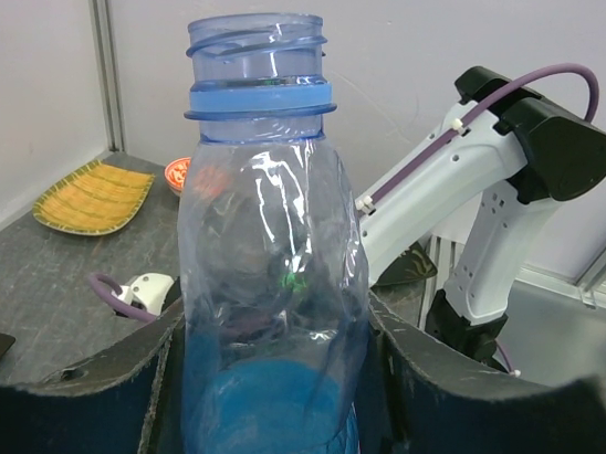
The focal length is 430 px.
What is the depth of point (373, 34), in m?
0.699
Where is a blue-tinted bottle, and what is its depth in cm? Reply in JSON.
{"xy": [268, 304], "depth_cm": 8.6}
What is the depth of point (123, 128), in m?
0.976
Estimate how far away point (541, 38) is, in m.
0.627
